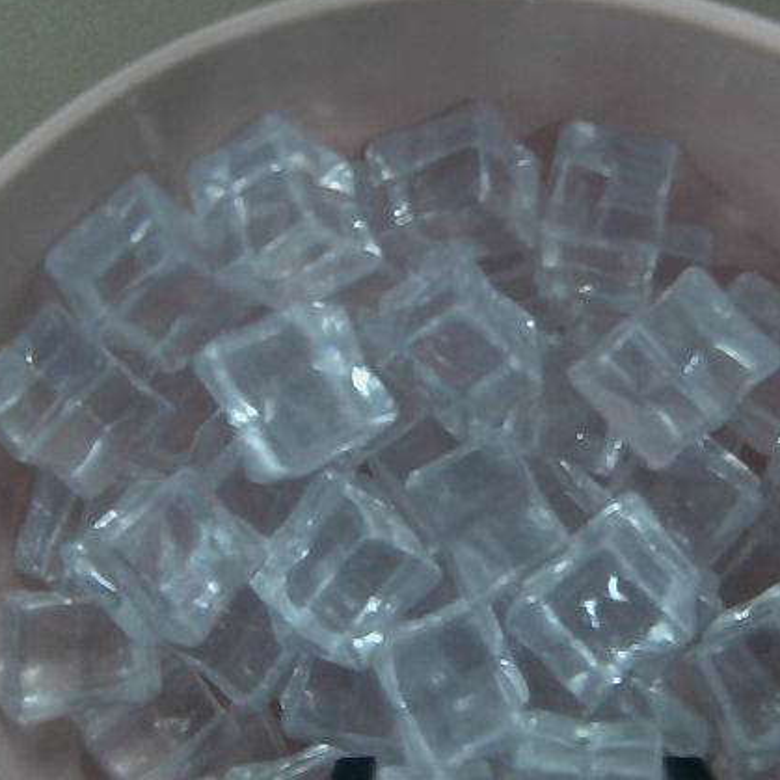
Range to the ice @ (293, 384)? 146 mm
